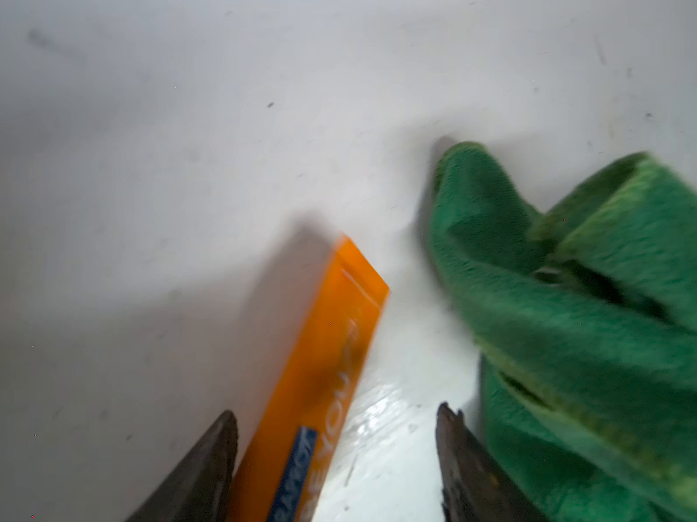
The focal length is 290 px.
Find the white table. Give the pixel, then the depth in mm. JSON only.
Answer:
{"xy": [143, 157], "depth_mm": 101}

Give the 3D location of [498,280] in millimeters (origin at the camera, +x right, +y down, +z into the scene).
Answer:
(53, 6, 107)

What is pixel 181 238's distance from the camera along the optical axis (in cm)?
10.3

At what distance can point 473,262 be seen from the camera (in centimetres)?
11.5

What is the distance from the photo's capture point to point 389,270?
0.132 metres

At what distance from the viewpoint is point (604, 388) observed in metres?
0.088

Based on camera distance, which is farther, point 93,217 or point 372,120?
point 372,120

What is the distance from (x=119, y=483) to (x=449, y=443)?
0.104m

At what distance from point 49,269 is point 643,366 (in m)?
0.178

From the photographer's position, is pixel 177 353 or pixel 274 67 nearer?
pixel 177 353

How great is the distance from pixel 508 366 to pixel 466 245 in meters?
0.045

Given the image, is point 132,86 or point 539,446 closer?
point 132,86

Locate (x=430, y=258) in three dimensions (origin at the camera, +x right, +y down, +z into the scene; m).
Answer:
(0.038, -0.001, 0.141)

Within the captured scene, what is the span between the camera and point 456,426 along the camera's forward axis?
85 mm

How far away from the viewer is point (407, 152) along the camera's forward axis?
0.141 m

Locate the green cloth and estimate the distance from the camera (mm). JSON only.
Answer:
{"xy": [596, 339], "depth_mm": 90}

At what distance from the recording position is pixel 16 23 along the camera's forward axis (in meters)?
0.091

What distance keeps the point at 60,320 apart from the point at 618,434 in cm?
16.7

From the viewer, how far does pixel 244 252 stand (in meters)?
0.111
